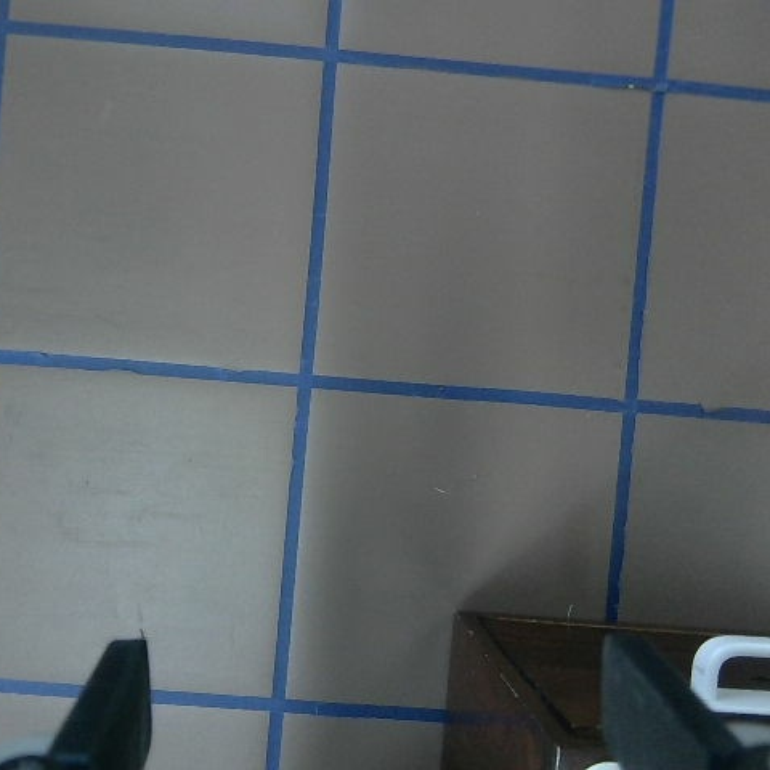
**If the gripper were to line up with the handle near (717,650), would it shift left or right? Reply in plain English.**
Horizontally, the handle near (717,650) is offset from the gripper to the right.

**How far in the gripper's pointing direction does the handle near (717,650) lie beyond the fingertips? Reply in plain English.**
Moving straight along its axis, the tool tip reaches the level of the handle near (717,650) after 216 mm.

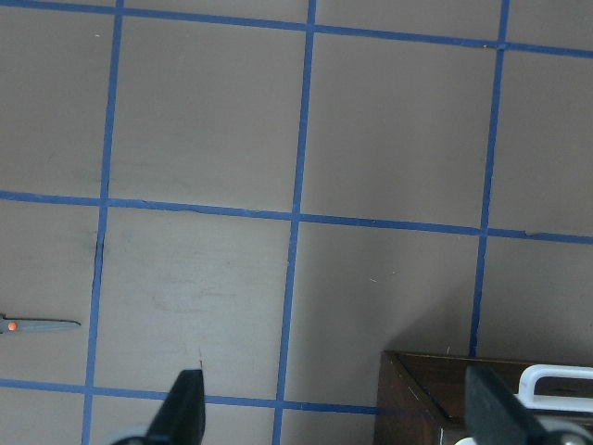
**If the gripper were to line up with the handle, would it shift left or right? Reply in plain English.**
Horizontally, the handle is offset from the gripper to the right.

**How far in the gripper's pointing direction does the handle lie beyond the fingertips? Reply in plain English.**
Moving straight along its axis, the tool tip reaches the level of the handle after 215 mm.

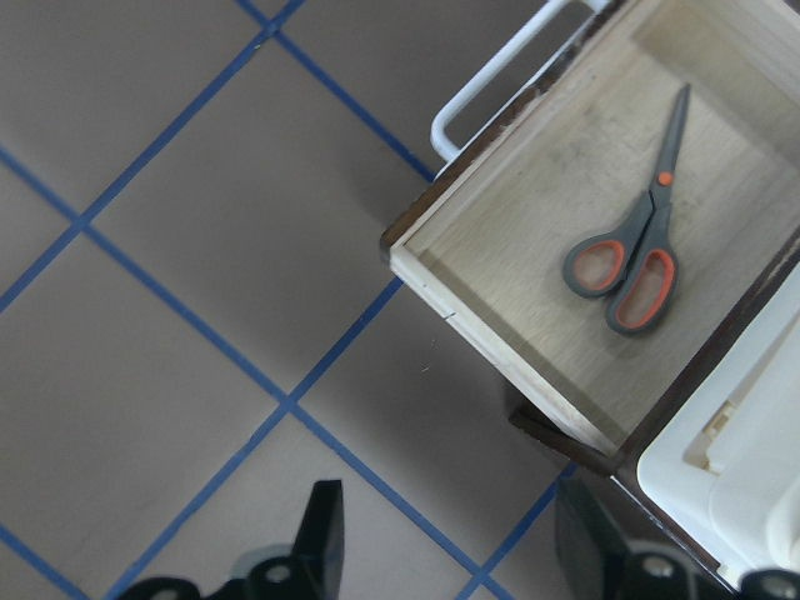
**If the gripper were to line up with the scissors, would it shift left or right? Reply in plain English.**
Horizontally, the scissors is offset from the gripper to the right.

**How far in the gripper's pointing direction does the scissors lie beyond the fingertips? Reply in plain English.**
Moving straight along its axis, the tool tip reaches the level of the scissors after 292 mm.

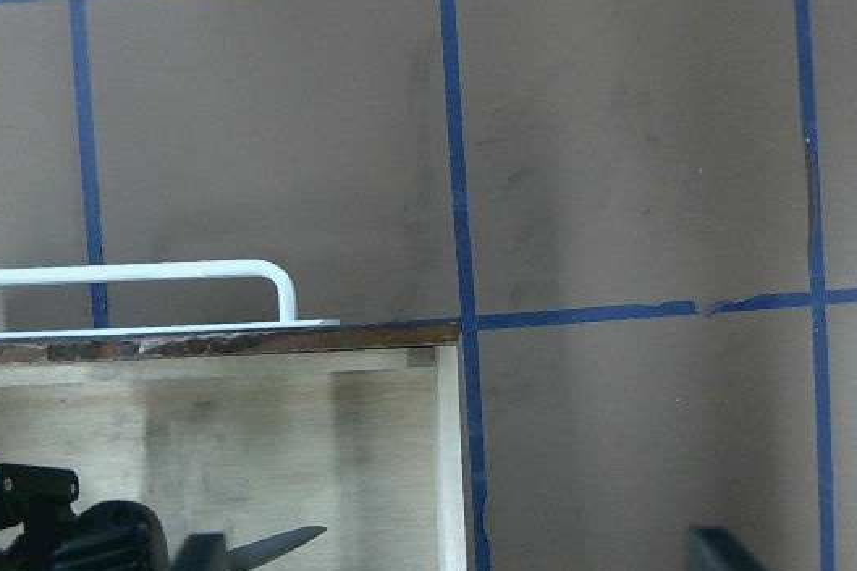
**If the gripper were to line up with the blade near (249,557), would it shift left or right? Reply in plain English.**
Horizontally, the blade near (249,557) is offset from the gripper to the left.

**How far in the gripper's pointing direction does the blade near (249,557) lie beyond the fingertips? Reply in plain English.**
Moving straight along its axis, the tool tip reaches the level of the blade near (249,557) after 196 mm.

